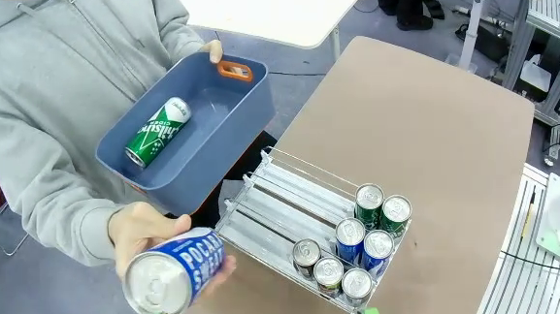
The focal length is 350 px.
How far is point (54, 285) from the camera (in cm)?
185.7
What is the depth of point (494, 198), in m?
0.68
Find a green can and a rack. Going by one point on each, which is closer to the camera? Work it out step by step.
Green can: at (160, 129), depth: about 62.4 cm
Rack: at (289, 202), depth: about 78.8 cm
Depths: 62.4 < 78.8
Closer to the camera: green can
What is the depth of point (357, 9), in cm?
238.2
